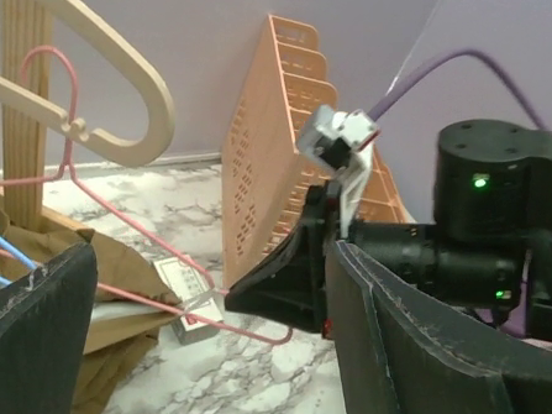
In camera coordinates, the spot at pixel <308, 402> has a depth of 68.9 centimeters.
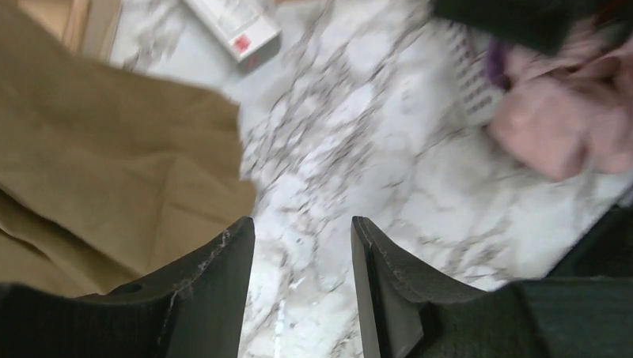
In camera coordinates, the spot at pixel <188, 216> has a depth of 30.1 centimeters.
